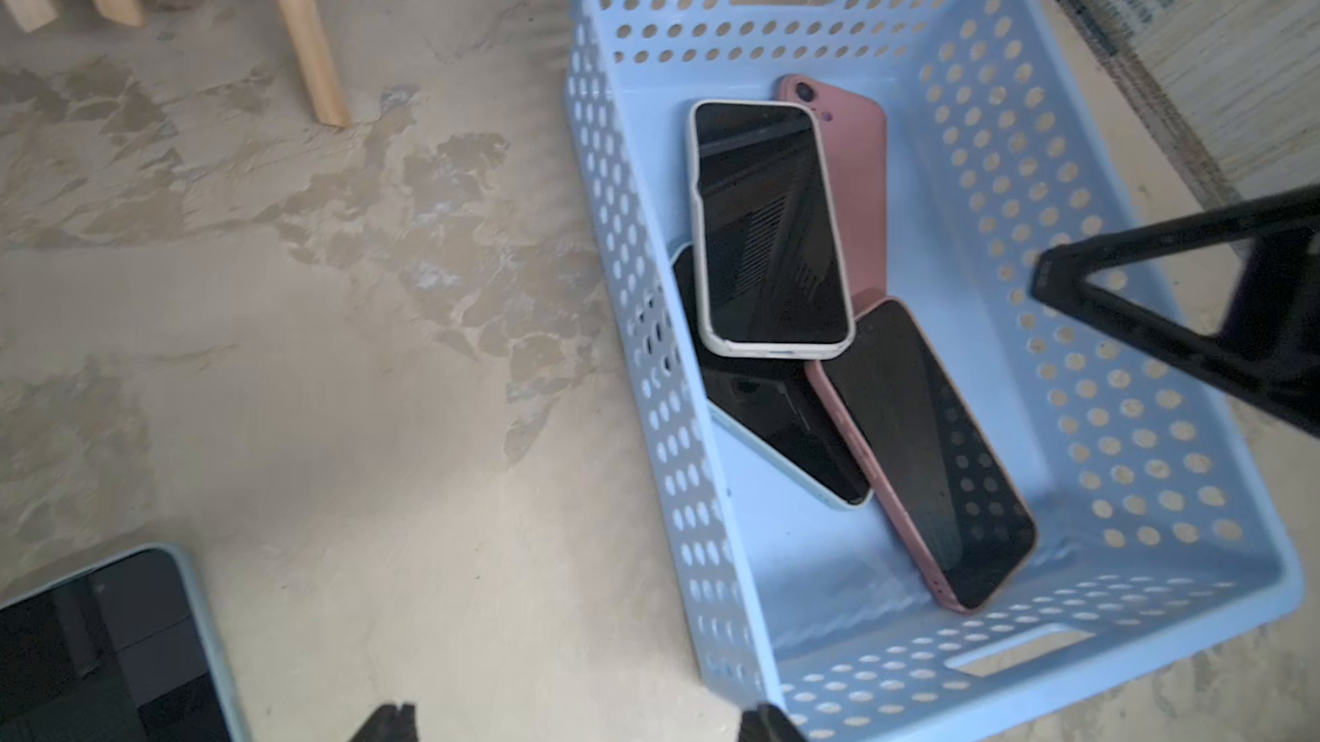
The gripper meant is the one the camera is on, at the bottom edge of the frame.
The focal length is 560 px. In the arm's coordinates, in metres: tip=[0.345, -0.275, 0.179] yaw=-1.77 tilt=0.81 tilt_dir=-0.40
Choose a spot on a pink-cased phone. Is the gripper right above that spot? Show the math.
Pink-cased phone: at (824, 387)
Where the gripper would land: (510, 659)
Gap right in the picture ≈ 0.152 m
Gap up in the picture ≈ 0.120 m
Picture right, in the arm's axes = (cos(yaw), sin(yaw)) = (cos(-1.77), sin(-1.77)) = (-0.198, -0.980)
Picture up, in the arm's axes = (-sin(yaw), cos(yaw)) = (0.980, -0.198)
Move = gap right · picture right + gap up · picture up = 0.152 · (-0.198, -0.980) + 0.120 · (0.980, -0.198) = (0.088, -0.173) m
New position = tip + move = (0.345, -0.275) + (0.088, -0.173) = (0.433, -0.448) m
Distance to move = √(0.088² + (-0.173)²) = 0.194 m
Lined up (within 0.02 m)? 0.194 ≥ 0.02, so no
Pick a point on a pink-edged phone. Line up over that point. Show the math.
Pink-edged phone: at (852, 117)
Where the gripper would land: (510, 659)
Gap right in the picture ≈ 0.191 m
Gap up in the picture ≈ 0.283 m
Picture right, in the arm's axes = (cos(yaw), sin(yaw)) = (cos(-1.77), sin(-1.77)) = (-0.198, -0.980)
Picture up, in the arm's axes = (-sin(yaw), cos(yaw)) = (0.980, -0.198)
Move = gap right · picture right + gap up · picture up = 0.191 · (-0.198, -0.980) + 0.283 · (0.980, -0.198) = (0.240, -0.243) m
New position = tip + move = (0.345, -0.275) + (0.240, -0.243) = (0.585, -0.518) m
Distance to move = √(0.240² + (-0.243)²) = 0.342 m
Already lined up (within 0.02 m)? 0.342 ≥ 0.02, so no
